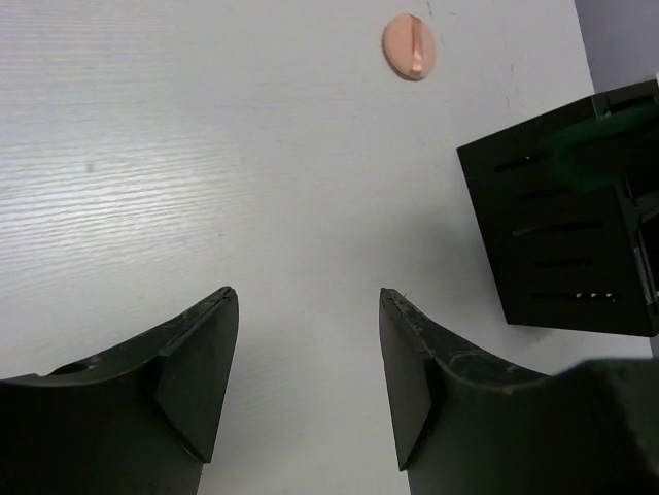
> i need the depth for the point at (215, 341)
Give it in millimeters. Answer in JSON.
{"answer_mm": 119}
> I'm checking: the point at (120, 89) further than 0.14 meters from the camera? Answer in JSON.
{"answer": true}
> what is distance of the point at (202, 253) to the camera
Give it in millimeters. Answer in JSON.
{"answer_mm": 275}
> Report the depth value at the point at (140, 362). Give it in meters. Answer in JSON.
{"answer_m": 0.079}
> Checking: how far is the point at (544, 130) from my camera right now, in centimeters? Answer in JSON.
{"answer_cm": 32.3}
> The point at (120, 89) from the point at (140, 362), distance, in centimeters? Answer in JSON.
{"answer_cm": 23.8}
